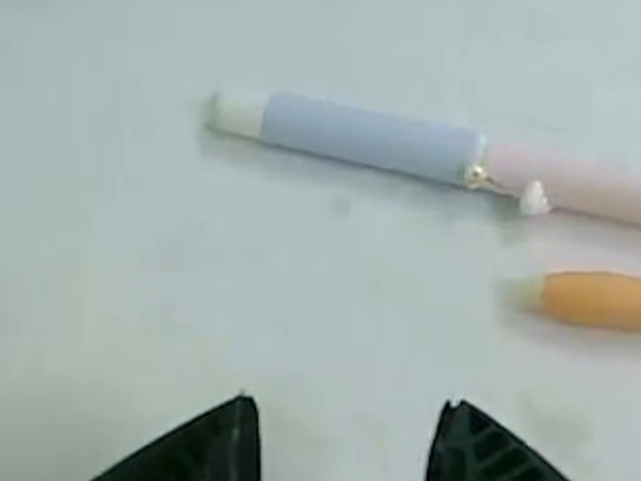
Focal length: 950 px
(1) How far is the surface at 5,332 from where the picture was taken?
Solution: 8 in
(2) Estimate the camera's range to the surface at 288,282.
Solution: 8 in
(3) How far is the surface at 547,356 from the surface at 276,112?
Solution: 3 in
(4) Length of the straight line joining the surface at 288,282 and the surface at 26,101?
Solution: 4 in
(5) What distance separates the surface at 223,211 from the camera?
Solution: 9 in
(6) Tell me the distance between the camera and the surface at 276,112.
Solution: 9 in
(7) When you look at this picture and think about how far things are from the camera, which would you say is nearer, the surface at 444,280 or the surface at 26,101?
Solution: the surface at 444,280
